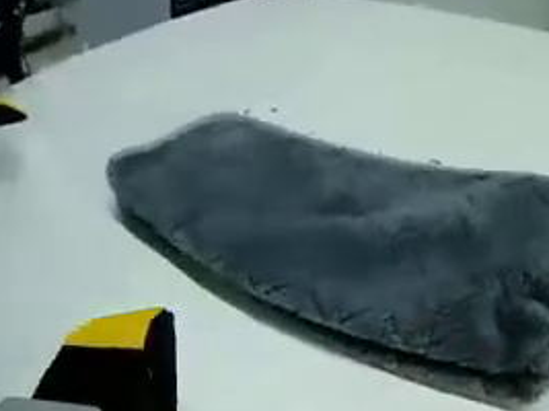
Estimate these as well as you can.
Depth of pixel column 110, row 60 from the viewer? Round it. about 72 cm
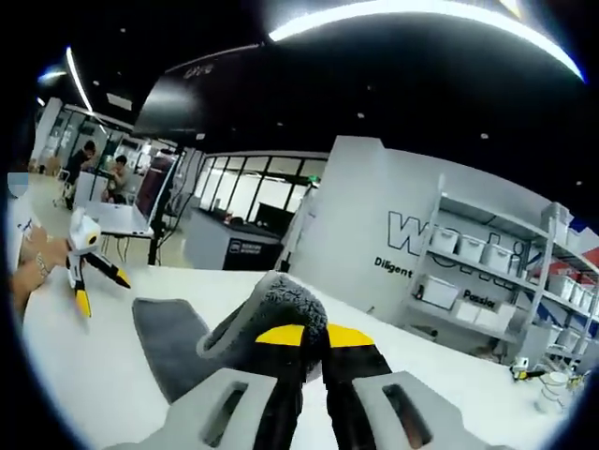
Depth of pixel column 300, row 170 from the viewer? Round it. about 402 cm
